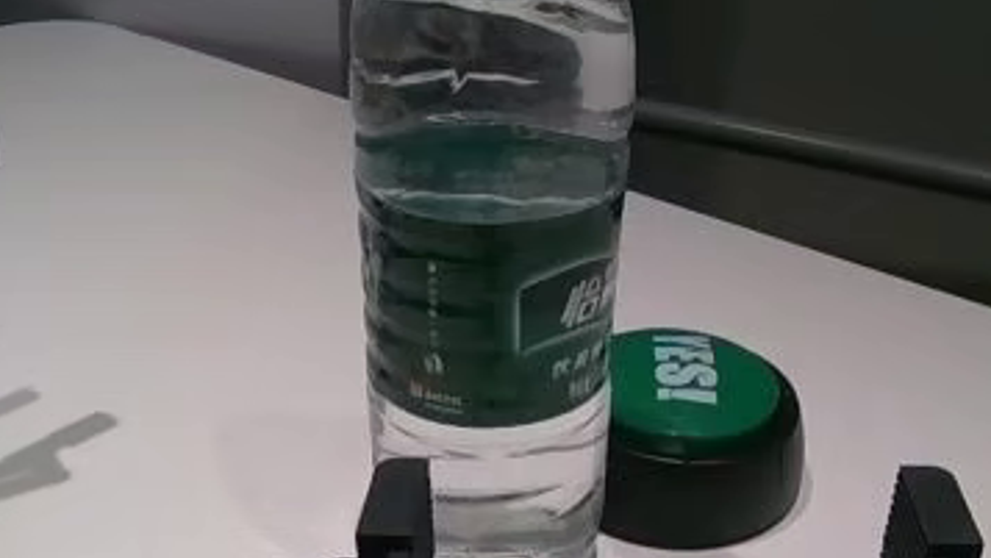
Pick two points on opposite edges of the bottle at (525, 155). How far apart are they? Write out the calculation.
Actual size ≈ 6.0 cm
Edge pixels: (353, 155), (628, 155)
Size in the image = 628 - 353 = 275 px
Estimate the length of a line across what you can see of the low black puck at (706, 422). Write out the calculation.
Actual size ≈ 6.6 cm
Edge pixels: (700, 547), (711, 334)
Size in the image = √((711 - 700)² + (547 - 334)²) = 213 px
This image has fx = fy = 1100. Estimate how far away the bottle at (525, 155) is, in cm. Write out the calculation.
Depth = focal length × actual size / size in the image = 1100 × 6.0 / 275 = 24.0 cm
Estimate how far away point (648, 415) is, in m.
0.313
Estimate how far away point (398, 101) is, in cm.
22.6
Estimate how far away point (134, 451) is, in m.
0.349
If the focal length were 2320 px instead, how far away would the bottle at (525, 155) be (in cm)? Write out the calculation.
Depth = focal length × actual size / size in the image = 2320 × 6.0 / 275 = 50.6 cm
